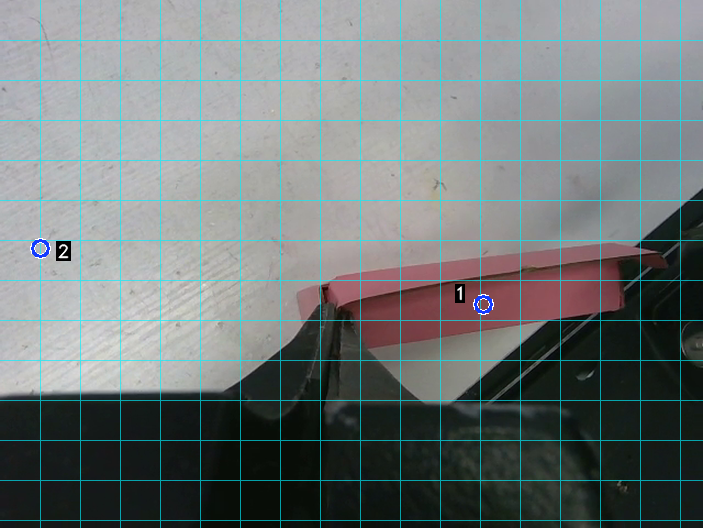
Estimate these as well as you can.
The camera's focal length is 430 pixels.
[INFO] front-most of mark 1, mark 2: mark 1
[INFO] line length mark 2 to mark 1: 20cm
